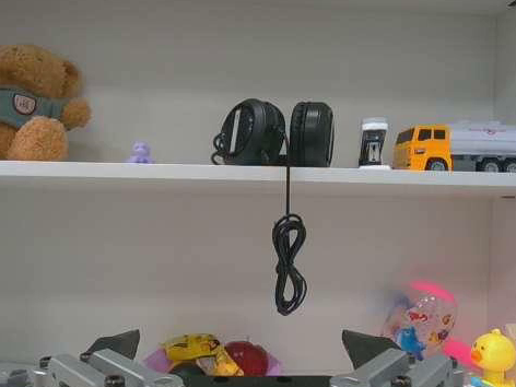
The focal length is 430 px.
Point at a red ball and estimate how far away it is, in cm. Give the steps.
Location: (249, 356)
Opposite edges: (232, 358), (267, 358)
Apparent size = 267 - 232 = 35 px
Actual size ≈ 5.5 cm
Distance = focal length * actual size / apparent size = 430 * 5.5 / 35 = 67.6 cm
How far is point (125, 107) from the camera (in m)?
0.755
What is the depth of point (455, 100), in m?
0.801
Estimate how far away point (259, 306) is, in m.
0.784
